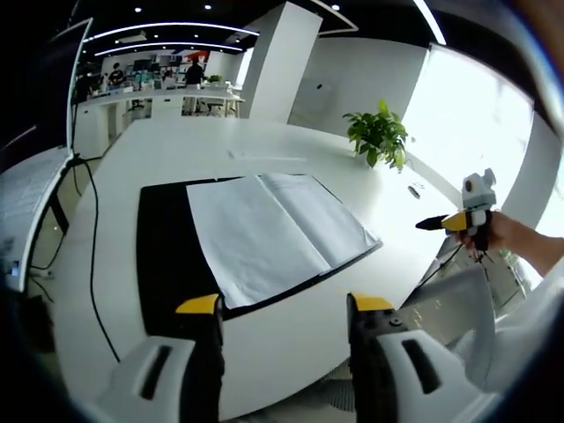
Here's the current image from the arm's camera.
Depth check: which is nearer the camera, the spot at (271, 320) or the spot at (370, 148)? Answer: spot at (271, 320)
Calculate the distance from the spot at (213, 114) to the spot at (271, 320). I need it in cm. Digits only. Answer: 451.7
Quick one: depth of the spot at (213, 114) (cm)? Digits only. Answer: 366.3
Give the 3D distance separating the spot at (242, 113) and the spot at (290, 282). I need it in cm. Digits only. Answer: 312.5
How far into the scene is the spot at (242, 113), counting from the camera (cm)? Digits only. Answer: 274.8
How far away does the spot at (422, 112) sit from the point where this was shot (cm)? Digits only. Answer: 168.8
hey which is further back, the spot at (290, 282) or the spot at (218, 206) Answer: spot at (218, 206)
